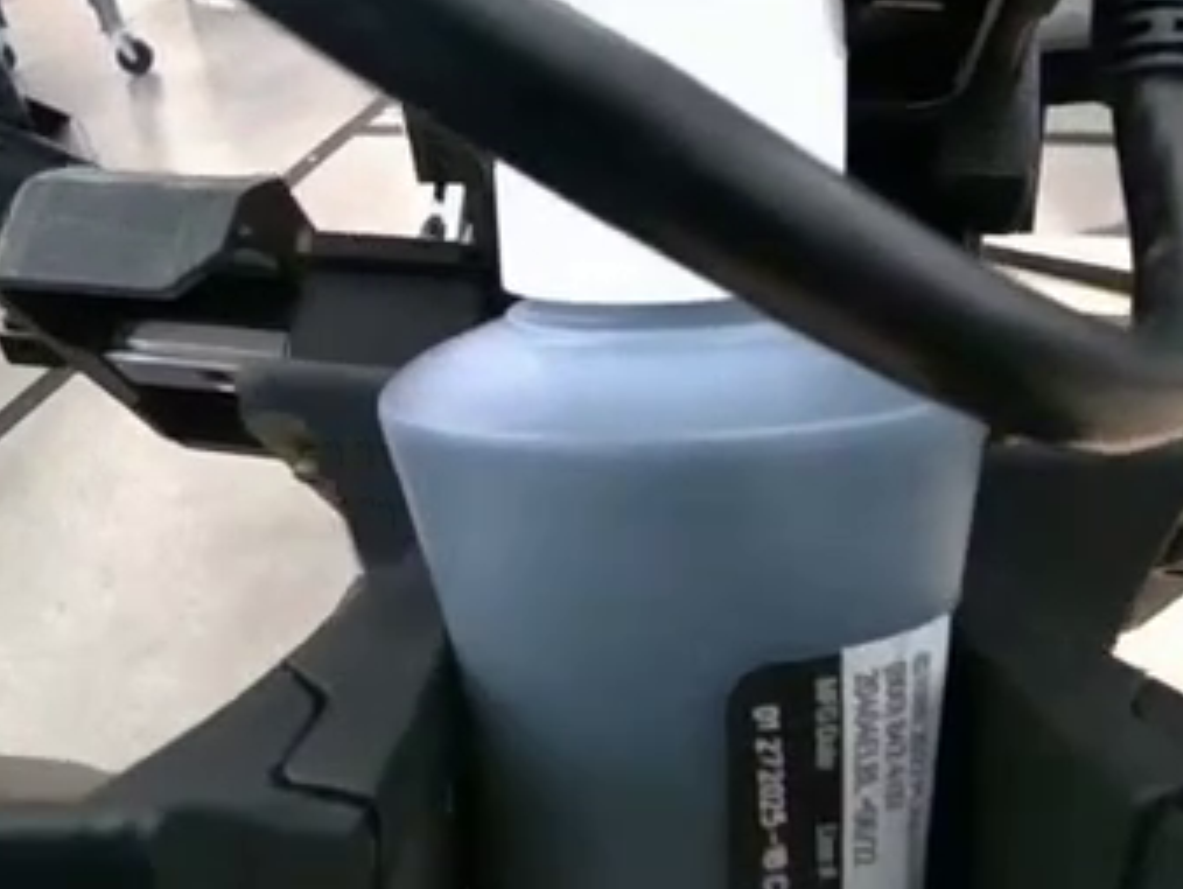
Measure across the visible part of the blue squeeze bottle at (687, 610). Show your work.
True size: about 3.6 cm
Endpoints: (435, 580), (946, 642)
Size in the image = sqrt((946 - 435)^2 + (642 - 580)^2) = 515 px
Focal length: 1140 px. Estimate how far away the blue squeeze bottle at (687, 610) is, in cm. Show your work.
Distance = focal length * true size / size in the image = 1140 * 3.6 / 515 = 8.0 cm
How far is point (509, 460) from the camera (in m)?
0.074
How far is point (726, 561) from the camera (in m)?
0.072
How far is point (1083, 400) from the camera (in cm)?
6.0
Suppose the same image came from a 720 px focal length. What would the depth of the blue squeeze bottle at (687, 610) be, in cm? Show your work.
Distance = focal length * true size / size in the image = 720 * 3.6 / 515 = 5.0 cm
